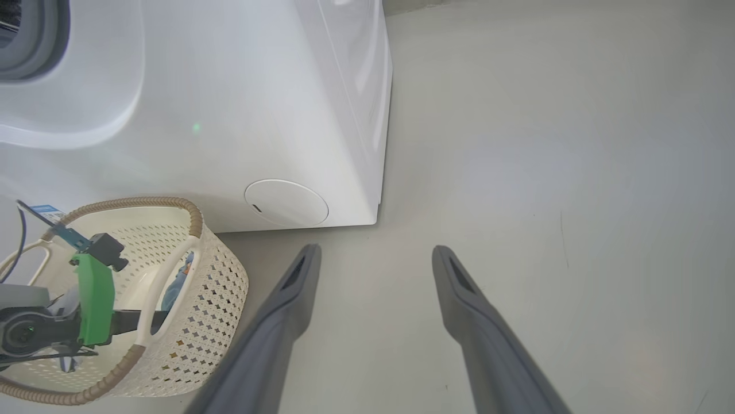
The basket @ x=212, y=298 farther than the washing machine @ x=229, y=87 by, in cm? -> ~9.0 cm
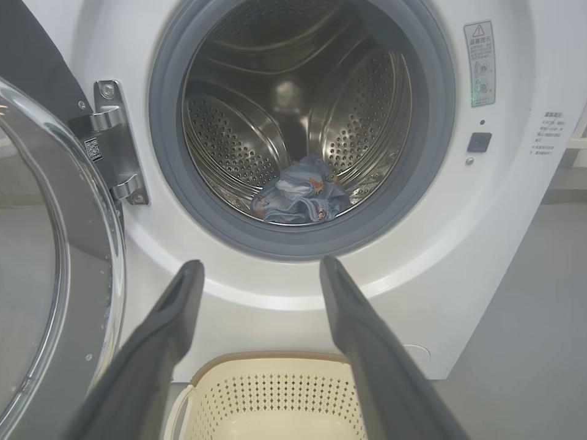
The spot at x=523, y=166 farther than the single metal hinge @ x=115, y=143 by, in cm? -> ~4.8 cm
